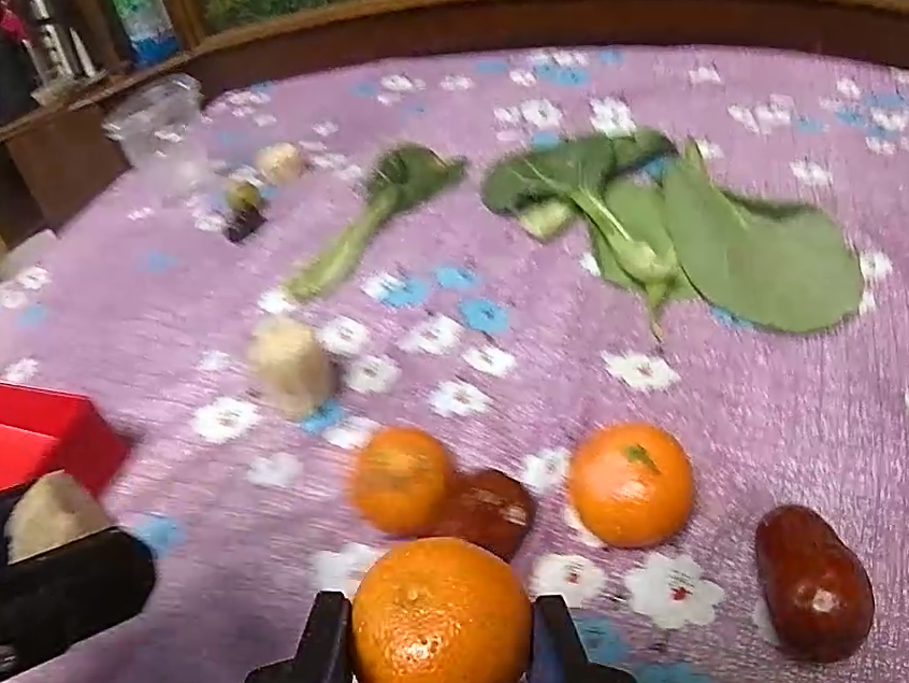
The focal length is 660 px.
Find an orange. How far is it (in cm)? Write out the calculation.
Position in the image: (441, 630)
Endpoints: (354, 632), (530, 632)
Size in the image = 530 − 354 = 176 px
Physical size ≈ 3.0 cm
Distance from the camera = focal length × physical size / size in the image = 660 × 3.0 / 176 = 11.2 cm
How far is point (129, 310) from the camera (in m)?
0.359
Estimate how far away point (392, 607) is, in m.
0.109
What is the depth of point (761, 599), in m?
0.168
